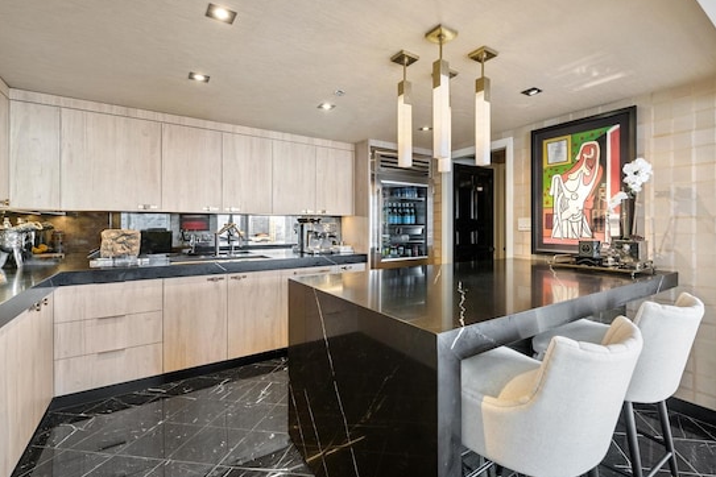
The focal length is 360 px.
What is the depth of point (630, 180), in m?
2.47
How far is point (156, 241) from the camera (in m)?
3.44
